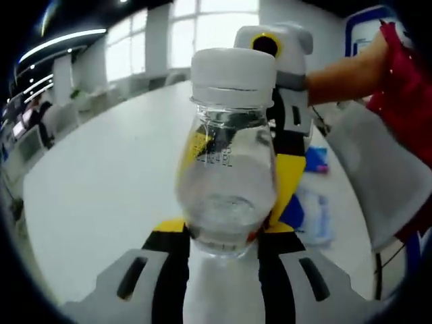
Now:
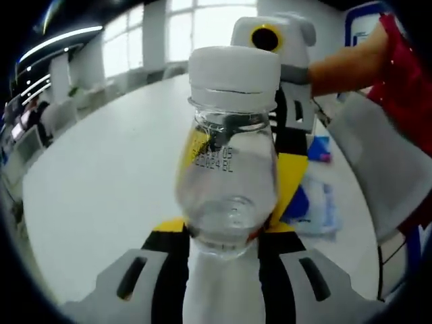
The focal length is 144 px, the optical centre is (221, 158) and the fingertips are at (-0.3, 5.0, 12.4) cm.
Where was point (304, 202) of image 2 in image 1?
[300, 214]
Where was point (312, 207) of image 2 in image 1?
[307, 218]
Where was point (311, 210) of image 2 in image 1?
[306, 221]
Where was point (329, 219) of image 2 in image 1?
[323, 230]
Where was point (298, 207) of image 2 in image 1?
[293, 218]
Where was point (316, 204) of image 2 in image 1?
[311, 215]
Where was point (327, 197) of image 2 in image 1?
[322, 209]
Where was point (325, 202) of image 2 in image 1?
[320, 213]
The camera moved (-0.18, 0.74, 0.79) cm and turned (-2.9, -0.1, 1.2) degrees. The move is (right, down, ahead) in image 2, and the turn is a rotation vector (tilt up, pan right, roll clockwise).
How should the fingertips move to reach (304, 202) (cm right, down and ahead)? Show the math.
Match in image 1: (300, 214)
Lens distortion: too large to triangulate
Depth by eye: about 17.8 cm
Right of the camera: about 12.2 cm
Down from the camera: about 6.5 cm
Offset = (right, down, depth) - fingertips = (12.2, 6.5, 17.8) - (-0.3, 5.0, 12.4) = (12.5, 1.5, 5.4) cm
Is that point where the fingertips would close? no
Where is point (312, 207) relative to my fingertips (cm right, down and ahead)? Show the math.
Match in image 1: (307, 218)
Lens distortion: too large to triangulate
Depth by eye: about 17.5 cm
Right of the camera: about 13.7 cm
Down from the camera: about 7.4 cm
Offset = (right, down, depth) - fingertips = (13.7, 7.4, 17.5) - (-0.3, 5.0, 12.4) = (14.0, 2.4, 5.1) cm
Is that point where the fingertips would close? no
